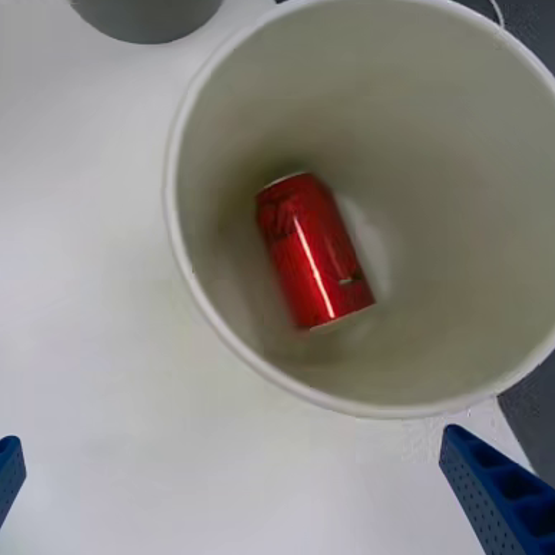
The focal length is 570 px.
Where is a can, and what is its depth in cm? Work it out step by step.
Position in the image: (316, 266)
Edge pixels: (283, 177), (338, 320)
Size in pixels = √((338 - 283)² + (320 - 177)²) = 153 px
Actual size ≈ 12.2 cm
Distance = focal length × actual size / size in pixels = 570 × 12.2 / 153 = 45.5 cm
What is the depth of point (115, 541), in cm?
44.4
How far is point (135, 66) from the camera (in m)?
0.52
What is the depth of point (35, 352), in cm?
46.5
